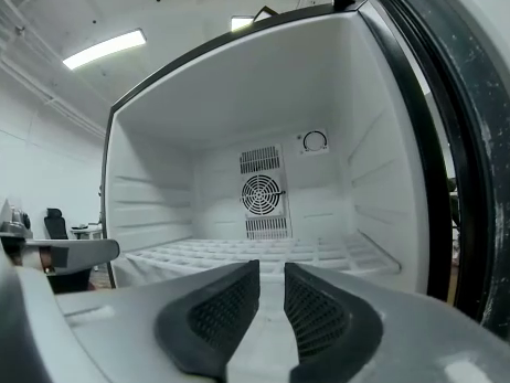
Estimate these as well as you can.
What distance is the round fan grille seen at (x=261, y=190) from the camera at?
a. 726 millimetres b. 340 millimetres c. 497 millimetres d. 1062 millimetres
b
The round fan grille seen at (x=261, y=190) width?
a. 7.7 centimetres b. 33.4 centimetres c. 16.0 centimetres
a
